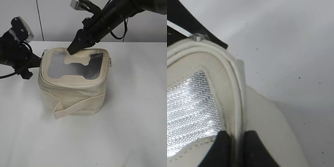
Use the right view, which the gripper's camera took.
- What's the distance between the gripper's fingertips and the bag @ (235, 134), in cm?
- 1.2 centimetres
